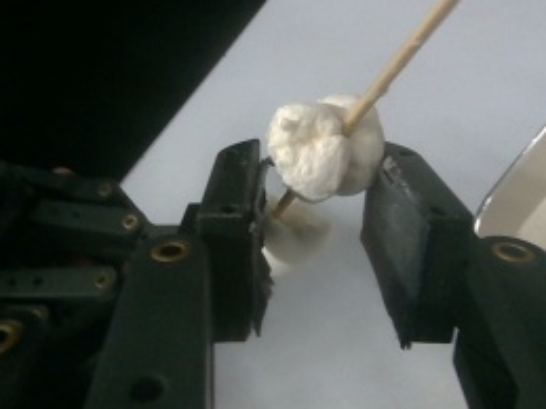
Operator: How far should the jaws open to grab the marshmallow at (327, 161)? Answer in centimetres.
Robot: About 2.3 centimetres.
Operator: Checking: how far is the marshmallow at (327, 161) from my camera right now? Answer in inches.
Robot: 3.4 inches, roughly.
